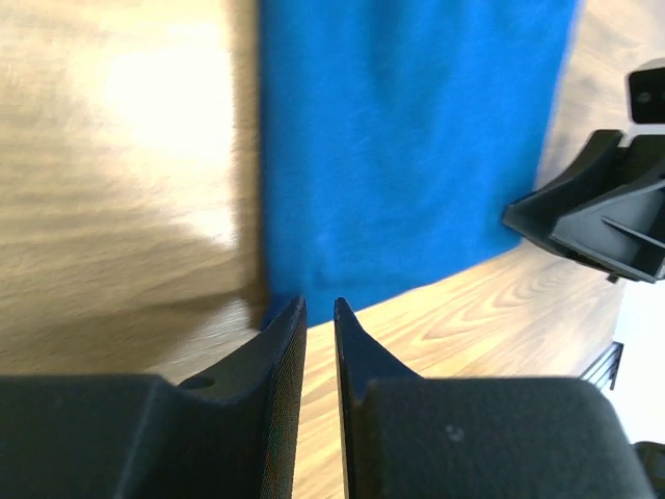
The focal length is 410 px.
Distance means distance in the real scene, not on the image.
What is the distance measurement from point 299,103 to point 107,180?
69 millimetres

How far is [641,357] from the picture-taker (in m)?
0.688

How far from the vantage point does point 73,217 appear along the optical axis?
11.2 centimetres

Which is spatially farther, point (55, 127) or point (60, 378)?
point (55, 127)

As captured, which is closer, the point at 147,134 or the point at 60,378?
the point at 60,378

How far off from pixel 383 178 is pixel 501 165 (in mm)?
107

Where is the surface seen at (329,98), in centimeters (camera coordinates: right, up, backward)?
(-0.2, 5.9, -15.3)

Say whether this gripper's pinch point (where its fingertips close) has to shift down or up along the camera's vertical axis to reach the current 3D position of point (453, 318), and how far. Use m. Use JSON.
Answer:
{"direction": "down", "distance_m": 0.025}

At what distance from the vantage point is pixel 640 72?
11.56 inches

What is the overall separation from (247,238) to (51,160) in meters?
0.065

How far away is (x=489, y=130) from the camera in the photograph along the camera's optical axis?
236 mm

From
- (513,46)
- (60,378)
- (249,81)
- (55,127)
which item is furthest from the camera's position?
(513,46)

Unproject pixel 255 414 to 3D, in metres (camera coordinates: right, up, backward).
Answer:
(-0.012, -0.024, -0.062)

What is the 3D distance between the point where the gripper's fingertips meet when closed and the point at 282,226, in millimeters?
34

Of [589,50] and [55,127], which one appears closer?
[55,127]

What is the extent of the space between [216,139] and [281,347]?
0.077 m

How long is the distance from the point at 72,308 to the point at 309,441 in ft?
0.430

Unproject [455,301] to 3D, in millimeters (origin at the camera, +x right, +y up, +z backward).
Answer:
(80, -32, -271)

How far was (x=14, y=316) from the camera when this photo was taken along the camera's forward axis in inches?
4.23

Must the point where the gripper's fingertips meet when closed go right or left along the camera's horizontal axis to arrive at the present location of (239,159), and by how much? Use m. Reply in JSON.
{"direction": "left", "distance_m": 0.027}

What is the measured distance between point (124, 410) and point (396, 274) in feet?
0.595

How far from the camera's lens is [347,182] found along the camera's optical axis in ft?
0.562

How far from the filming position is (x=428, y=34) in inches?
7.02

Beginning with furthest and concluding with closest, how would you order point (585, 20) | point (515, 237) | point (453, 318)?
point (585, 20) → point (515, 237) → point (453, 318)

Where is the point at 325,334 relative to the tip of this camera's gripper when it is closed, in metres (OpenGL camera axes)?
(0.002, -0.019, -0.043)

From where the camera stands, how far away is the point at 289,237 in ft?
0.520

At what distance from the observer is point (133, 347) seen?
131 millimetres
